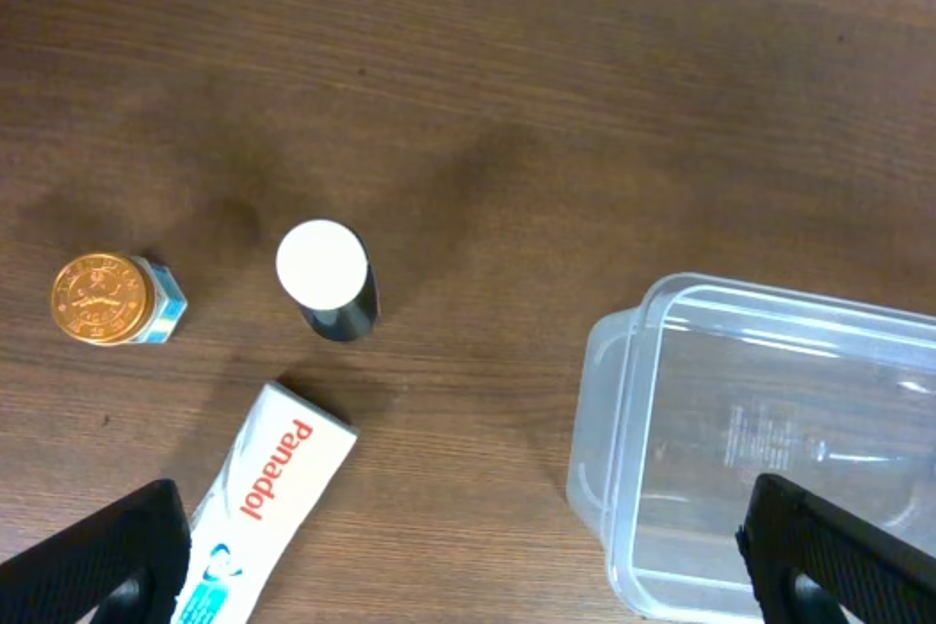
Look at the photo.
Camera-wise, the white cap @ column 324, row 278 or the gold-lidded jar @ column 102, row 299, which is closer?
white cap
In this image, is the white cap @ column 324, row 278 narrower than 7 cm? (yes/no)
Yes.
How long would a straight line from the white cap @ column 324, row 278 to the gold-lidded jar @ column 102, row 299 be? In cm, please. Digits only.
11.5
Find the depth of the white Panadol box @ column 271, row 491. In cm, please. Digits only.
26.3
